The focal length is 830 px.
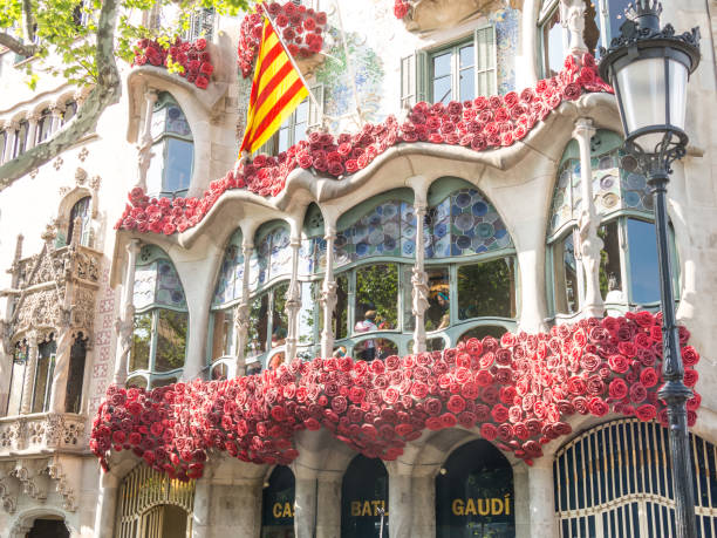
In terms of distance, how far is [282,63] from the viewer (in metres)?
15.5

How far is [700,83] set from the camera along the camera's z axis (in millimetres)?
12031

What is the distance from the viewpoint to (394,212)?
14.6 m

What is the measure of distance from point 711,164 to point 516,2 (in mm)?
4772

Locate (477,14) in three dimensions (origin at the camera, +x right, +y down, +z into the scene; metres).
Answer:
(2.20, -4.71, 15.32)

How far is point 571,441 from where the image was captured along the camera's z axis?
12.1 metres

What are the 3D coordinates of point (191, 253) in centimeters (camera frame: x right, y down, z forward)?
(-354, -32, 1752)

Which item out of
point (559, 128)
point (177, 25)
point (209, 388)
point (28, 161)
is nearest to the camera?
point (28, 161)

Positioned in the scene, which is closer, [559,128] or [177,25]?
[559,128]

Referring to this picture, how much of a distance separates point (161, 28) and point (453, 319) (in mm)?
9320

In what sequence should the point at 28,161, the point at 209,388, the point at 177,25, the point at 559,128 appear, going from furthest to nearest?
the point at 177,25 > the point at 209,388 > the point at 559,128 > the point at 28,161

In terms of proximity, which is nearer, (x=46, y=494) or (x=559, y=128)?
(x=559, y=128)

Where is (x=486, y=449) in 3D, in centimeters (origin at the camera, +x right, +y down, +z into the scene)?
(217, 305, 1396)

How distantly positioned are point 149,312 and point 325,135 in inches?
237

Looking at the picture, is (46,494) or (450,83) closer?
(450,83)

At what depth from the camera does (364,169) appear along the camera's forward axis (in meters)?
14.2

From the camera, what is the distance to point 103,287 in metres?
20.1

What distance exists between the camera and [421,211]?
13.9 meters

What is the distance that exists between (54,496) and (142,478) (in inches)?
120

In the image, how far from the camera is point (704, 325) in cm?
1104

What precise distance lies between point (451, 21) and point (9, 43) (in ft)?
27.6

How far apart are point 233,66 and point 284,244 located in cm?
546

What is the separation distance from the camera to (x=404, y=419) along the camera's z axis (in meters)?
12.5
